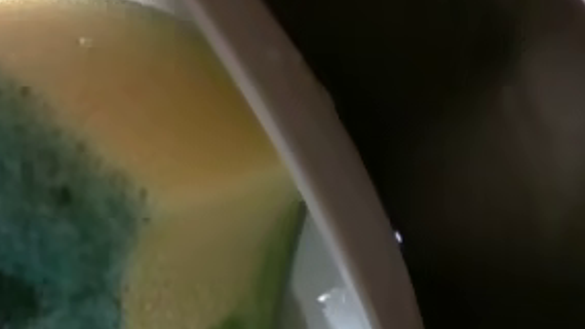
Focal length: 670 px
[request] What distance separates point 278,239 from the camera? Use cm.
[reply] About 8.7 cm from the camera.
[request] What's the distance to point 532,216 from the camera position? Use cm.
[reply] It's 7.5 cm away.
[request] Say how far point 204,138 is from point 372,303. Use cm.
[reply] 2.7 cm or so.
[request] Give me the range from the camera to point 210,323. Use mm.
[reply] Close to 90 mm.
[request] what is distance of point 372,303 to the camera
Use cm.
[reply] I'd say 7.9 cm.
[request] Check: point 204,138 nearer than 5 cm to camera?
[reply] No
